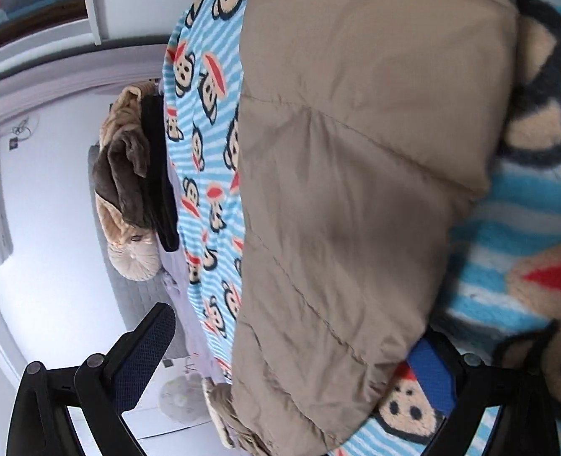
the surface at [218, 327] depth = 43 centimetres
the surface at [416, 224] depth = 7 centimetres
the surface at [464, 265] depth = 7 centimetres
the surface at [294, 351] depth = 15 centimetres
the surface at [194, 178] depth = 42 centimetres
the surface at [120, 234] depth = 66 centimetres
